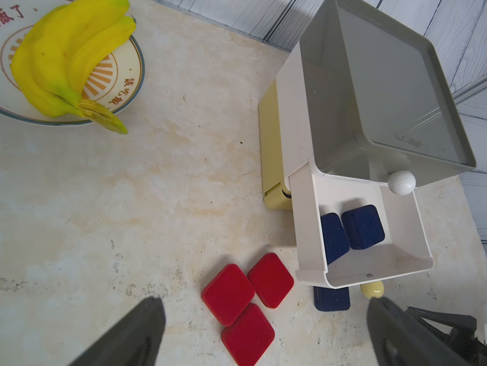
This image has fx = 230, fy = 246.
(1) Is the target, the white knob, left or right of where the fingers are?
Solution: Right
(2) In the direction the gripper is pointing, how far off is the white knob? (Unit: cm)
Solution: 16.8 cm
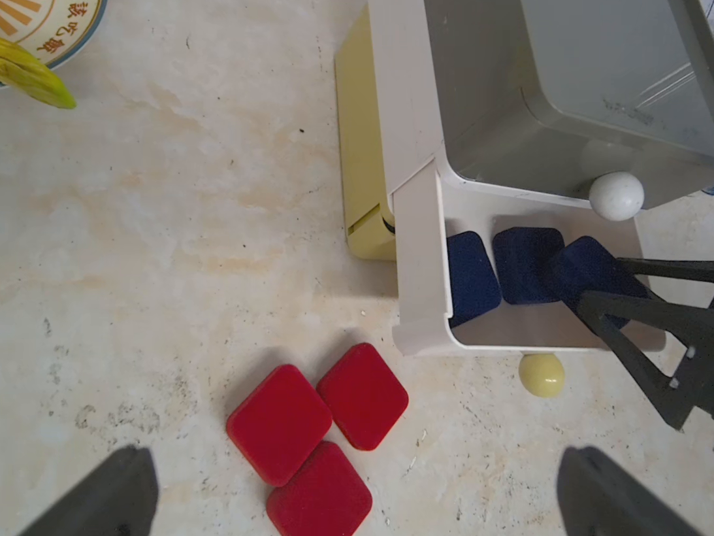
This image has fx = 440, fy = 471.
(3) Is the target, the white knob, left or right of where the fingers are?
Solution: Right
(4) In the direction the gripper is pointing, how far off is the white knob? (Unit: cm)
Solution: 16.9 cm
